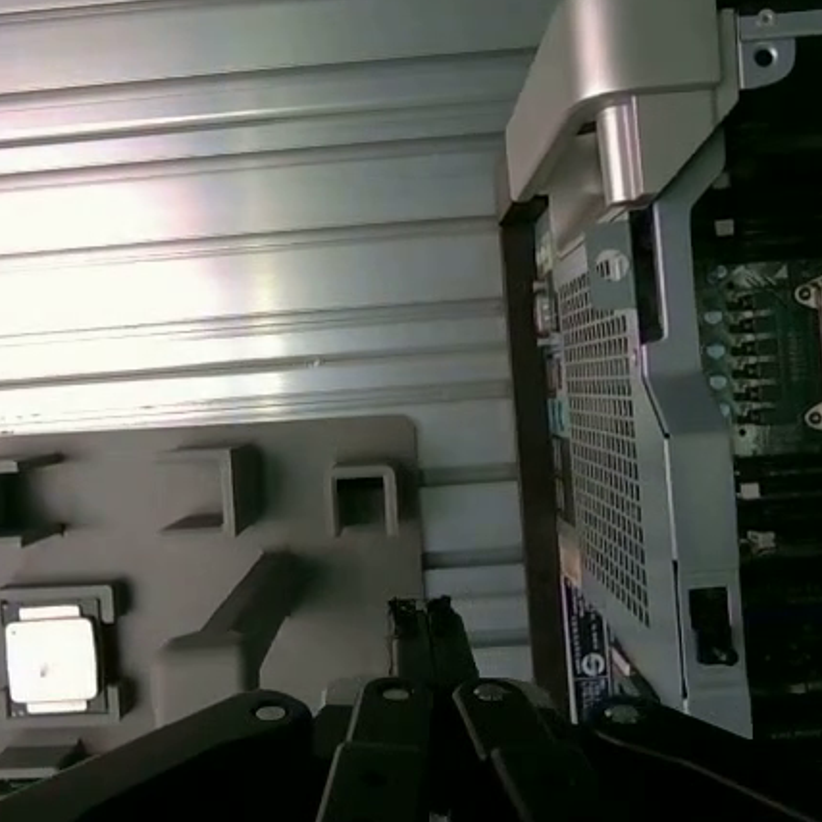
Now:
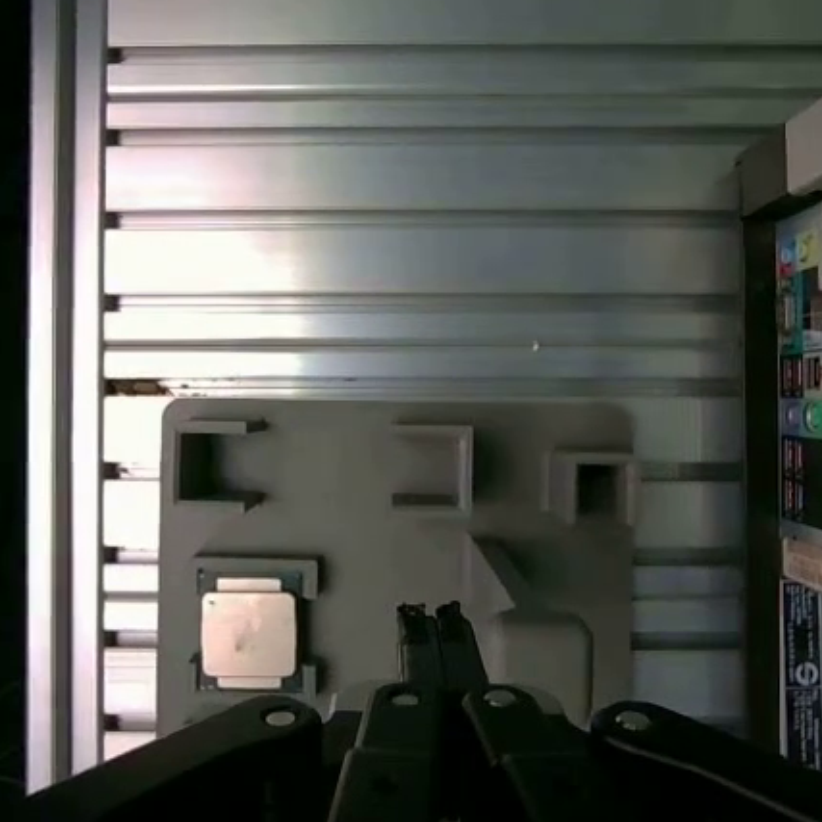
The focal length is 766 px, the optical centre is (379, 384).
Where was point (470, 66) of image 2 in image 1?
[237, 94]
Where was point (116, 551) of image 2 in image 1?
out of view
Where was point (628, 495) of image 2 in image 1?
[386, 506]
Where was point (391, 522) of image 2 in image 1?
[180, 544]
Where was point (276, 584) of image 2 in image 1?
[75, 610]
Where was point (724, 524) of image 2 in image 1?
[509, 523]
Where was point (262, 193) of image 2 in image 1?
[52, 234]
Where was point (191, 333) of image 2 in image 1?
out of view
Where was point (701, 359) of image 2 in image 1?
[486, 361]
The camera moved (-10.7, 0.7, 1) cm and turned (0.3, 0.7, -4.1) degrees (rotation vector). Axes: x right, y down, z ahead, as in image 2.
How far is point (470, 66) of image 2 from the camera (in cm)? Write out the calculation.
Same point in image 1: (237, 94)
Lens distortion: small
Without the rotation = (237, 94) rotated by (-0.3, -0.7, 4.1) degrees = (249, 88)
Disparity in x = 249 - 470 = -221 px
Pixels from centre = 249 - 379 = -130 px
Depth = (focal length * move right - pixels from centre * move ahead) / disparity = (766 * (-10.7) - (-130) * 1) / (-221) = (-8196.2 - (-130)) / (-221) = -8066.2 / (-221) = 36.5 cm
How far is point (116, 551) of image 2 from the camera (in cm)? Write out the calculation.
Same point in image 1: out of view, so can't triangulate
Depth by eye ≈ 36.5 cm
